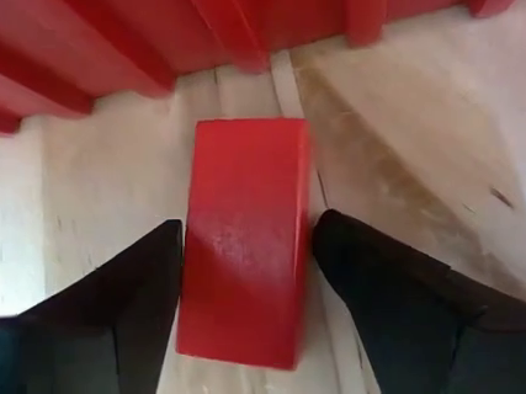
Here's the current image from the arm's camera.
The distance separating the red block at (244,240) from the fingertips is 1.1 centimetres.
